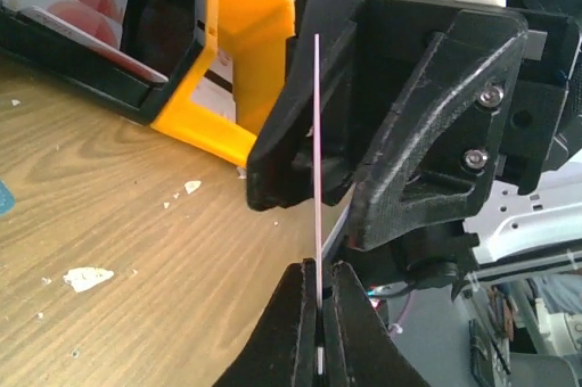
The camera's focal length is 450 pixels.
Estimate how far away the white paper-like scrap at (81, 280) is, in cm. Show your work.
True size ≈ 2.3 cm
Endpoints: (64, 280), (106, 280)
Apparent size = 106 - 64 = 42 px
Depth = focal length · true size / apparent size = 450 · 2.3 / 42 = 24.6 cm
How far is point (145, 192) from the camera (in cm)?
31.4
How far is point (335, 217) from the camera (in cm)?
53.5
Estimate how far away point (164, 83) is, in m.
0.292
